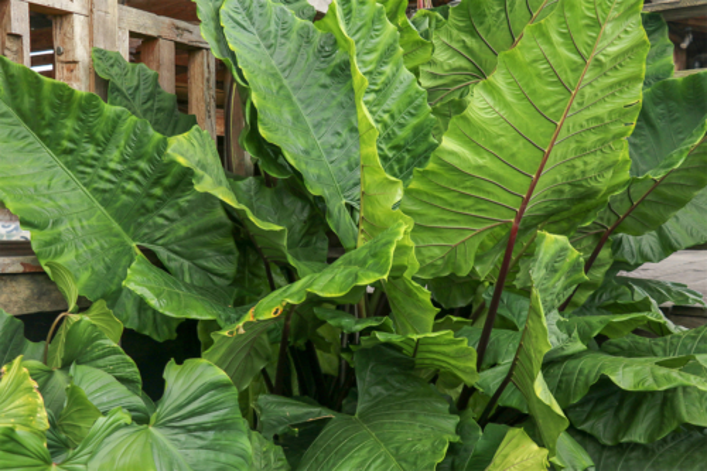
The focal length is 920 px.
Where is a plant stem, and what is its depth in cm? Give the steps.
Location: (608, 234)
Edges: (559, 309), (670, 170)
Span in the image = sqrt((670 - 559)^2 + (309 - 170)^2) = 178 px
Actual span ≈ 44.3 cm
Distance = focal length * actual span / span in the image = 920 * 44.3 / 178 = 229.0 cm
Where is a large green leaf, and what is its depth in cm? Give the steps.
Location: (533, 337)
Edges: (550, 235), (550, 456)
Span in the image = 456 - 235 = 221 px
Actual span ≈ 43.1 cm
Distance = focal length * actual span / span in the image = 920 * 43.1 / 221 = 179.4 cm
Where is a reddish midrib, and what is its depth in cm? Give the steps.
Location: (522, 211)
Edges: (477, 367), (612, 4)
Span in the image = sqrt((612 - 477)^2 + (367 - 4)^2) = 387 px
Actual span ≈ 85.0 cm
Distance = focal length * actual span / span in the image = 920 * 85.0 / 387 = 202.1 cm
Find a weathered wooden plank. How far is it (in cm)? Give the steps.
Location: (234, 133)
Edges: (229, 74), (239, 174)
Span in the image = sqrt((239 - 229)^2 + (174 - 74)^2) = 100 px
Actual span ≈ 28.4 cm
Distance = focal length * actual span / span in the image = 920 * 28.4 / 100 = 261.3 cm
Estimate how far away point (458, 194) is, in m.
1.913
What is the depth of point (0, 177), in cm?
191.9
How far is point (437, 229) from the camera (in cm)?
198.1
